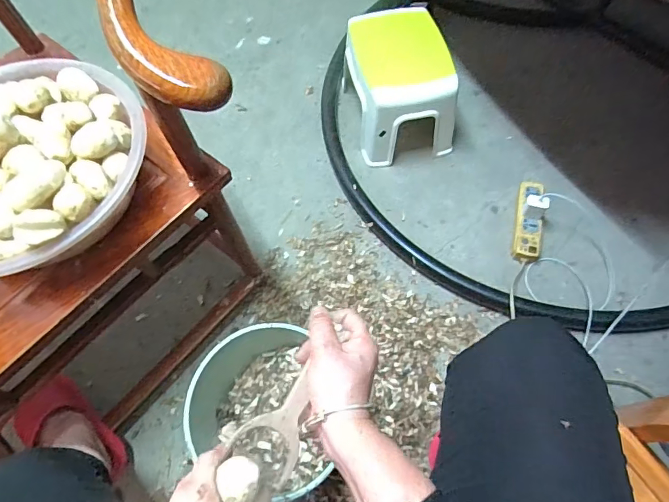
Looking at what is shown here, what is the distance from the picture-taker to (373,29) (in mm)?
1042

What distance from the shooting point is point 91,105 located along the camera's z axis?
54.7cm

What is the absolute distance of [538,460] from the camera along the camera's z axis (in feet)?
1.173

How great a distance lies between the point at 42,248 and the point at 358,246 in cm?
62.6

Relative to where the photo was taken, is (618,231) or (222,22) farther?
(222,22)

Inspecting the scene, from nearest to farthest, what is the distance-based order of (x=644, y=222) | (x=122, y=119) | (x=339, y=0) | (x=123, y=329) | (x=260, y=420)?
(x=260, y=420) < (x=122, y=119) < (x=123, y=329) < (x=644, y=222) < (x=339, y=0)

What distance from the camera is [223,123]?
1.196 meters

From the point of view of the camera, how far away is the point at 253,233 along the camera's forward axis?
102.0 cm

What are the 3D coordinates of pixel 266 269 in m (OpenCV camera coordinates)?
(-0.148, 0.041, 0.973)

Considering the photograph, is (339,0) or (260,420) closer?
(260,420)

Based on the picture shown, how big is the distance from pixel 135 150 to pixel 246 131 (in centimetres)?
67.5

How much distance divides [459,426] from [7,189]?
0.506 m

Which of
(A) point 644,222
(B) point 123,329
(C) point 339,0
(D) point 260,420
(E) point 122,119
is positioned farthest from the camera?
(C) point 339,0

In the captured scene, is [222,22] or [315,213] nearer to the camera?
[315,213]

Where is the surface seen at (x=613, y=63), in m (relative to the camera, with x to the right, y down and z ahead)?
(0.745, -0.502, 1.178)

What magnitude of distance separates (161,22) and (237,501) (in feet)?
4.626

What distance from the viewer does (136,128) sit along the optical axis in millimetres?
534

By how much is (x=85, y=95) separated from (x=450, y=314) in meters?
0.727

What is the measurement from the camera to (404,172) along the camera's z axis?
1.088 meters

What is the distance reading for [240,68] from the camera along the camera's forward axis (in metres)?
1.310

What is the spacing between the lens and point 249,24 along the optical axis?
1.385m

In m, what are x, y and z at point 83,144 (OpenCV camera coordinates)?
(-0.277, -0.118, 0.499)

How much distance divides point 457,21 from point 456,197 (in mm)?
622
